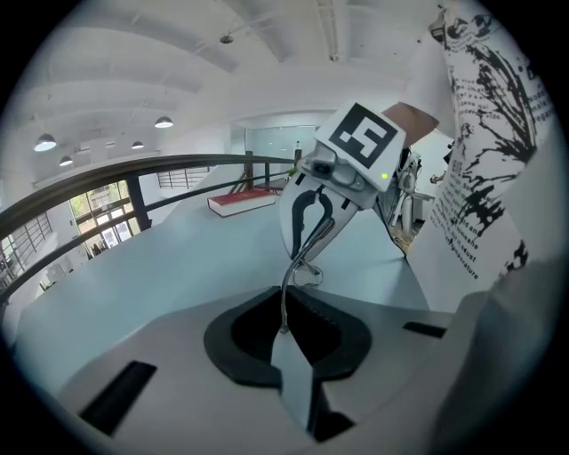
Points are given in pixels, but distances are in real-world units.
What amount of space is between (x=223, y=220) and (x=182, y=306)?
343mm

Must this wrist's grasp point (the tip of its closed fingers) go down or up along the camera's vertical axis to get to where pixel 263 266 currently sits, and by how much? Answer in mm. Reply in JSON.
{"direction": "down", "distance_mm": 30}

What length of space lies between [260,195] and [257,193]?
1.46 inches

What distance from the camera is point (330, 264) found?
0.886ft

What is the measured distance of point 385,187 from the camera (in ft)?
0.372

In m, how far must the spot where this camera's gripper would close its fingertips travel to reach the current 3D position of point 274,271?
0.145

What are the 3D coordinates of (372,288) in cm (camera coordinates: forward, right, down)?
(20.3, 15.9, 11.5)

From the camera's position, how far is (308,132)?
129.39 inches

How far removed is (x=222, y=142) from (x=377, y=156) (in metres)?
4.269

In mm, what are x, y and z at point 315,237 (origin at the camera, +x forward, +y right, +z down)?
(159, 38, 16)

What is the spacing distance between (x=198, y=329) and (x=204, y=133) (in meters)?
4.515

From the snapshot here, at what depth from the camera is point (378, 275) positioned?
0.233 meters

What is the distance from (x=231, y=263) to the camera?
10.36 inches

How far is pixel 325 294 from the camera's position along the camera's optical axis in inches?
7.75

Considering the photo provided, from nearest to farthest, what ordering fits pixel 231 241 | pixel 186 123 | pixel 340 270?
1. pixel 340 270
2. pixel 231 241
3. pixel 186 123

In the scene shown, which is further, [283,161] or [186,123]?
[186,123]

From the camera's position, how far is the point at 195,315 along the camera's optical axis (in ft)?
0.495

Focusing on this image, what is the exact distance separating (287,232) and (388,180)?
4.96 inches

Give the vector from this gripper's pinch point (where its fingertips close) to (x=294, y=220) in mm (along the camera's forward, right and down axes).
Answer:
(57, 5, -58)

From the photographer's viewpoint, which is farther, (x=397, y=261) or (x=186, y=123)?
(x=186, y=123)

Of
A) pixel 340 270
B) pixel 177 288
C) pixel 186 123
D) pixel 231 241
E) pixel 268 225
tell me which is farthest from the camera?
pixel 186 123

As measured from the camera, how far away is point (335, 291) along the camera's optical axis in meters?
0.203

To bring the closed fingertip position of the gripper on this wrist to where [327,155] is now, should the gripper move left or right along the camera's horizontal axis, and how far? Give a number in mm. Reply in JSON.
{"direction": "right", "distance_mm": 38}

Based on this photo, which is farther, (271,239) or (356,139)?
(271,239)

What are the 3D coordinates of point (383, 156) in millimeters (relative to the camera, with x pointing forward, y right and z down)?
(107, 99, -68)

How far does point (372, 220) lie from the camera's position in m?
0.509

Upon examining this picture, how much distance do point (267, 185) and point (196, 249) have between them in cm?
124.3
